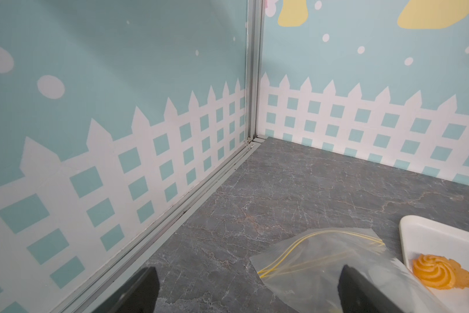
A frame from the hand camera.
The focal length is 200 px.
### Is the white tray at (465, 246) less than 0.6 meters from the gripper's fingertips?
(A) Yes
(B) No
A

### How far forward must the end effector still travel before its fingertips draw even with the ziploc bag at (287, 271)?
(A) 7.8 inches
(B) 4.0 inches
B

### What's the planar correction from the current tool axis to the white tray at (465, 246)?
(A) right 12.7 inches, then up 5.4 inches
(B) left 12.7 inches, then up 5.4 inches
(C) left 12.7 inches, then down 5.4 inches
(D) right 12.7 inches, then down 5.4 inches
D

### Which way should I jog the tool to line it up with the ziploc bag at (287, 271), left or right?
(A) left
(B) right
B

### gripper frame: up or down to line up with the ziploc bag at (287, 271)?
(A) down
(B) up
A

